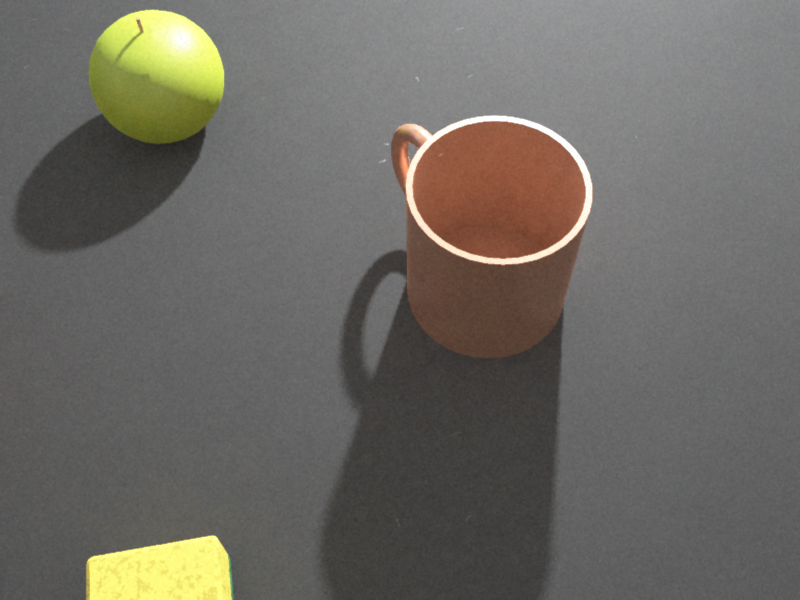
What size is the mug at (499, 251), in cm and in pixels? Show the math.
Actual span ≈ 12.9 cm
Opposite edges: (486, 117), (509, 355)
Apparent span = √((509 − 486)² + (355 − 117)²) = 239 px
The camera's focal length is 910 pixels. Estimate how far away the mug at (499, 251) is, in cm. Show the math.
Depth = focal length × actual span ÷ apparent span = 910 × 12.9 ÷ 239 = 49.1 cm
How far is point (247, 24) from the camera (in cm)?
64.1
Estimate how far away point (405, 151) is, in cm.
50.8
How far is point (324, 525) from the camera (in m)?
0.458
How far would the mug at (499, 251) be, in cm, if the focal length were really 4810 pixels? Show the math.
Depth = focal length × actual span ÷ apparent span = 4810 × 12.9 ÷ 239 = 259.6 cm
